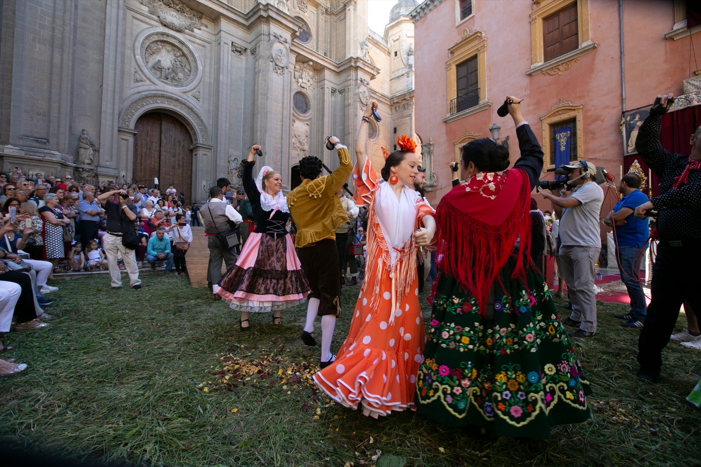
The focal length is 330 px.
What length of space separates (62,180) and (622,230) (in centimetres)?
1490

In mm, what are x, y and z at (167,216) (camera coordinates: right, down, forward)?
(-6277, -571, 11172)

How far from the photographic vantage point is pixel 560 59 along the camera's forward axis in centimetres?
1238

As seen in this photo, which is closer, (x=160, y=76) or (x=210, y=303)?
(x=210, y=303)

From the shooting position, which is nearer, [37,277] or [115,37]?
[37,277]

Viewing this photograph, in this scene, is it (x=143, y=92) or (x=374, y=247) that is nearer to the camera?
(x=374, y=247)

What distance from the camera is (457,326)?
1.84 metres

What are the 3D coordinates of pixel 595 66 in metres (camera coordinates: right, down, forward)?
(8.65, -5.90, 11.52)

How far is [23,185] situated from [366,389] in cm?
962

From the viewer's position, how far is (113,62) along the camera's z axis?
41.5ft

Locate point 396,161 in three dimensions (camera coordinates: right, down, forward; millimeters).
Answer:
(332, -523, 2357)

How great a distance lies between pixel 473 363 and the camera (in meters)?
1.79

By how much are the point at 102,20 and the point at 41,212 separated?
10.3m

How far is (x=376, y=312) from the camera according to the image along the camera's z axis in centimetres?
222

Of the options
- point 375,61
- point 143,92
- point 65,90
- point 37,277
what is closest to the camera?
point 37,277

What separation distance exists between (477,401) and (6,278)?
4.73 metres

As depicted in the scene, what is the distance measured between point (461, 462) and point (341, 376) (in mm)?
797

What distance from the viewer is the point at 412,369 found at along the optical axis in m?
2.13

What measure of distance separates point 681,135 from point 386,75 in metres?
24.1

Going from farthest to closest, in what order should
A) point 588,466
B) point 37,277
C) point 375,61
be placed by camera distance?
1. point 375,61
2. point 37,277
3. point 588,466

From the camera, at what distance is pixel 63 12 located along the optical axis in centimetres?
1149

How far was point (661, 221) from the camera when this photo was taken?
2746 mm

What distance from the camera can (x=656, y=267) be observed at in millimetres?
2766
